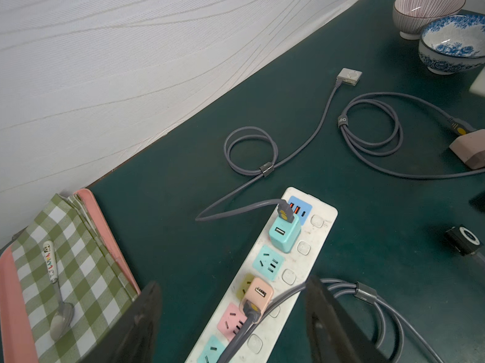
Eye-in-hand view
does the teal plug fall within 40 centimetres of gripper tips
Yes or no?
yes

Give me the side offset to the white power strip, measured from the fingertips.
That's 7.9 centimetres to the right.

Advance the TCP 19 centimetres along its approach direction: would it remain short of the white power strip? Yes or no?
no

